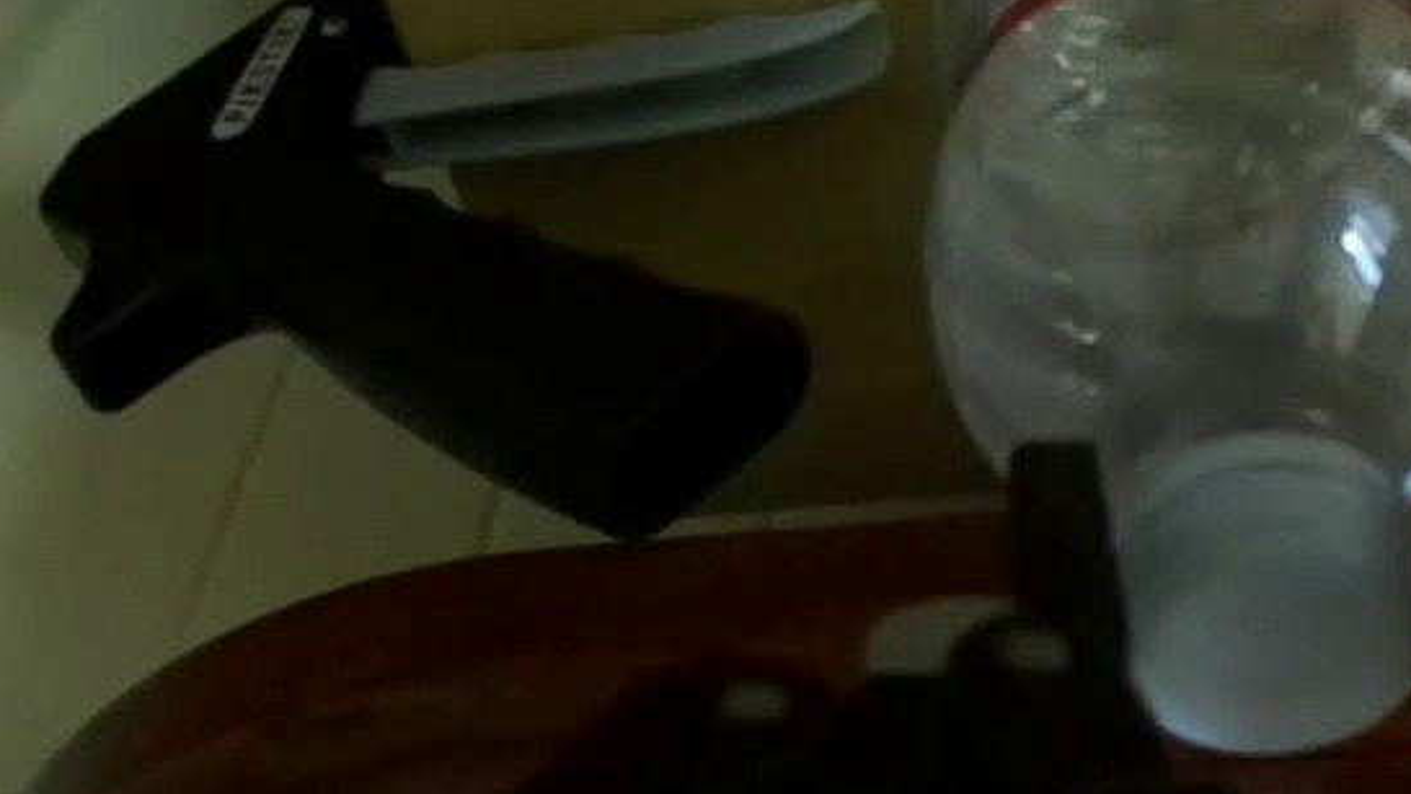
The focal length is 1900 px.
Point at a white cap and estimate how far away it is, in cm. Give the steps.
Position in the image: (1270, 552)
Opposite edges: (1256, 431), (1296, 750)
Apparent size = sqrt((1296 - 1256)^2 + (750 - 431)^2) = 321 px
Real size: about 2.8 cm
Depth = focal length * real size / apparent size = 1900 * 2.8 / 321 = 16.6 cm
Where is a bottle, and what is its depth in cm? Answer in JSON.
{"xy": [1223, 195], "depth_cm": 18.1}
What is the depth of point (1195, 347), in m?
0.176
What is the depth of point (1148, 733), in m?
0.118
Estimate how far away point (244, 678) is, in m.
0.277
